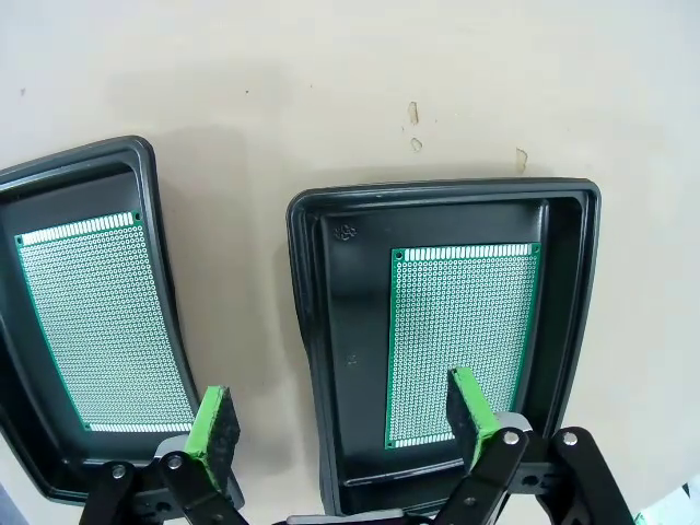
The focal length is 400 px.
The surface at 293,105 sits 15.0 centimetres from the camera.
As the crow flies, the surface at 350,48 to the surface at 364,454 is 20.7 centimetres.
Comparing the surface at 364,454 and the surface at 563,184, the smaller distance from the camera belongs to the surface at 563,184.
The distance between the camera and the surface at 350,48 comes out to 14.6 centimetres.
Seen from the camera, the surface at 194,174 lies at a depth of 15.2 centimetres.
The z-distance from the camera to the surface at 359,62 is 14.9 centimetres.
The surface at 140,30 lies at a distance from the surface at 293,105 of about 7.7 centimetres.
